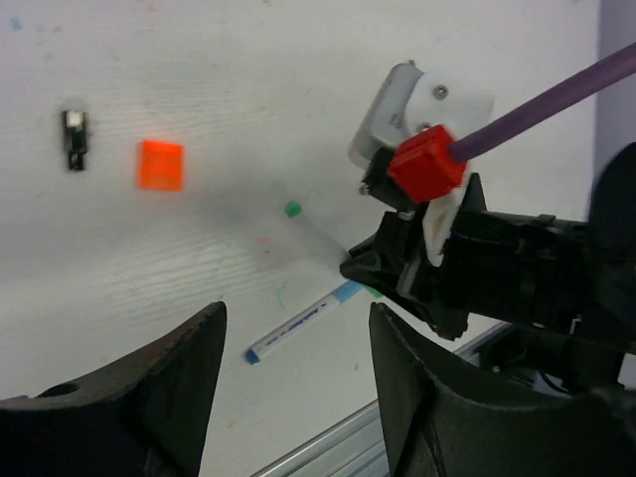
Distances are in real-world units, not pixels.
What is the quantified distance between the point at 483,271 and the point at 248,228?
17.4 centimetres

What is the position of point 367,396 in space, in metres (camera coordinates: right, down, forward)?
(0.044, 0.160, 0.400)

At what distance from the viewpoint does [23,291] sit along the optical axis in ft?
0.734

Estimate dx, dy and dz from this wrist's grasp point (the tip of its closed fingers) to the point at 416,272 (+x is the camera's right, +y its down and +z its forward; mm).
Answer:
(55, -9, 46)

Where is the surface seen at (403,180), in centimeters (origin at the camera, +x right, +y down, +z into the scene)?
(2.9, -2.2, 14.1)

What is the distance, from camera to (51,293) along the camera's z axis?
232 millimetres

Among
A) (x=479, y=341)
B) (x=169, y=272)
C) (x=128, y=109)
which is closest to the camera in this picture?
(x=128, y=109)

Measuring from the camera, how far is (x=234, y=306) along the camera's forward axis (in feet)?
0.990

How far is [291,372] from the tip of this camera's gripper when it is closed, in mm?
215

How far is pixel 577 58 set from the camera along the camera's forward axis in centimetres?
57.3

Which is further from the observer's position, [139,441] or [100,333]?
[100,333]

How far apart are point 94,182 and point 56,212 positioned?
1.09 inches

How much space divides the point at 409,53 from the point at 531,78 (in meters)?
0.231

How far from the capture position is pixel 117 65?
9.32 inches

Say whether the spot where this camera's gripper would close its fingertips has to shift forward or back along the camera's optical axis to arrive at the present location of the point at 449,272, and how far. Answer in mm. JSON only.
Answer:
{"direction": "forward", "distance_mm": 72}

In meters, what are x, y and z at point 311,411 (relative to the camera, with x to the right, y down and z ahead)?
(-0.012, 0.159, 0.361)

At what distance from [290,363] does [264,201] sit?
144mm

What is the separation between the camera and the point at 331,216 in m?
0.346

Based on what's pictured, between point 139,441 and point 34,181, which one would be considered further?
point 34,181

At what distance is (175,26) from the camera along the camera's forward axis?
25.3 cm

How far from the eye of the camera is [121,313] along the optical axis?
10.06 inches

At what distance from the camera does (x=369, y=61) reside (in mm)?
348

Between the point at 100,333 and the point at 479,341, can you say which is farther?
the point at 479,341

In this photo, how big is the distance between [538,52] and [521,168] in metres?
0.154

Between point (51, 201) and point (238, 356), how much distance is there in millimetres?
170

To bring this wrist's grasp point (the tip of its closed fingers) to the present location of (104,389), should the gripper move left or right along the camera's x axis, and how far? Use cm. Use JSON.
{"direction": "left", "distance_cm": 3.4}

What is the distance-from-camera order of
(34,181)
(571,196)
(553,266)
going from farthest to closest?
(571,196), (34,181), (553,266)
